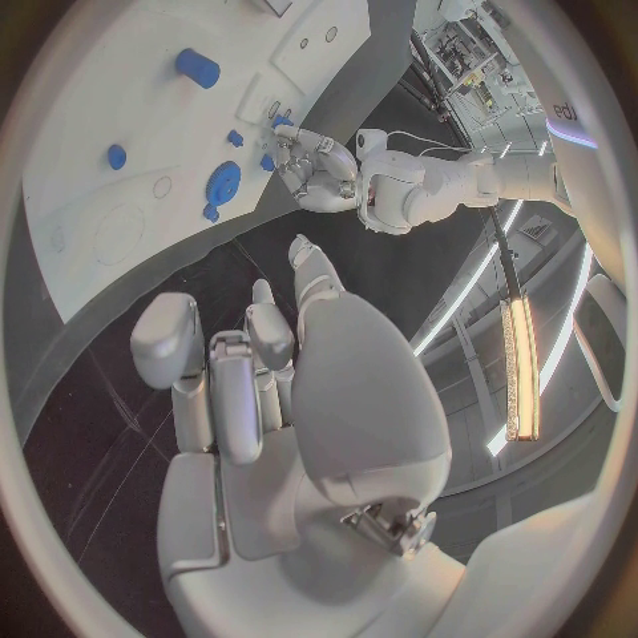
Q: If you measured straight from the spot at (213, 185) to the spot at (431, 302) with a ruler, what would you get? Report lengths in cm. Tell me briefly.
A: About 135 cm.
Q: Figure out whether the spot at (431, 302) or the spot at (235, 130) is nearer the camera. Tell me briefly.
A: The spot at (235, 130) is closer to the camera.
Q: I want the one farther from the camera, the spot at (215, 253) or the spot at (429, 261). Tell me briefly.
A: The more distant is the spot at (429, 261).
Q: Between the spot at (273, 279) and the spot at (285, 202), which is at greater depth? Tell me briefly.
A: The spot at (273, 279).
Q: Camera-to-spot at (213, 185) range? Report lengths in cm. Tell me briefly.
A: Estimated at 19 cm.
